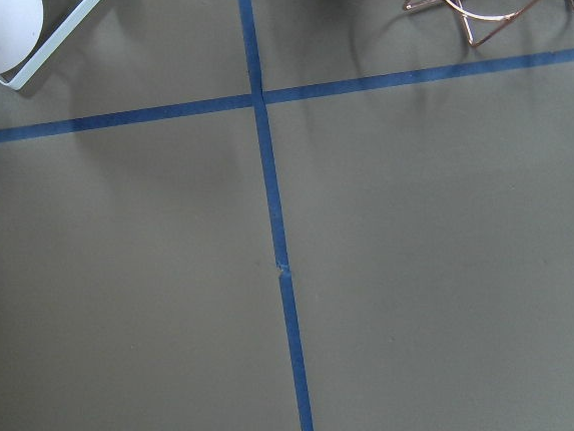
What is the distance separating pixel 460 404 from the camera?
0.38 meters

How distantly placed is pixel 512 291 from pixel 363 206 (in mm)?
138

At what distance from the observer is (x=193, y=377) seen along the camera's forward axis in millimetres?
367

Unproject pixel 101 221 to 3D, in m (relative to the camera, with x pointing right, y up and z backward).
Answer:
(-0.145, -0.004, -0.361)

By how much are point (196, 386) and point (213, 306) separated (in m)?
0.07

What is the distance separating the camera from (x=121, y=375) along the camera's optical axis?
36.4 centimetres

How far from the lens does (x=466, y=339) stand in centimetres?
37.6

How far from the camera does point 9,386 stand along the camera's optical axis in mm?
360

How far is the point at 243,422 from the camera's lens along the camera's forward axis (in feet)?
1.21

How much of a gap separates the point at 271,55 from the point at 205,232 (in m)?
0.15

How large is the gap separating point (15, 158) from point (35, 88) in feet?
0.18

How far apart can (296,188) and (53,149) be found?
0.19 meters

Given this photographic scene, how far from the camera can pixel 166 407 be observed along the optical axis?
0.37 meters

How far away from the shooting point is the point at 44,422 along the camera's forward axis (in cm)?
36.2

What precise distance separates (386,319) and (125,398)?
217 mm

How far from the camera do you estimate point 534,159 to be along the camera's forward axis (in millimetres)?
375

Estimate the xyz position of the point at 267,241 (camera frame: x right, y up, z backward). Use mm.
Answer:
(-15, -20, -367)

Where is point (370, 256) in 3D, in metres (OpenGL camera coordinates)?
(0.066, -0.032, -0.371)
